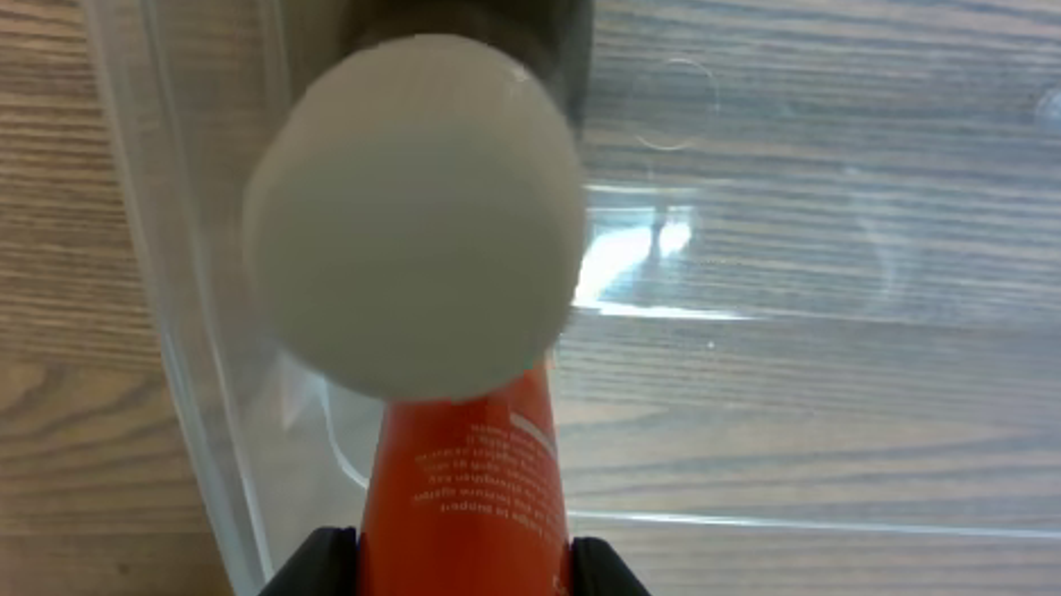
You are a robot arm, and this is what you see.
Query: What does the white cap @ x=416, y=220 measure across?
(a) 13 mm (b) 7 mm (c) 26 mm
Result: c
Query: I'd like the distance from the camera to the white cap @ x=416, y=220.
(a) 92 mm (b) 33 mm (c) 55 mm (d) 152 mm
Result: c
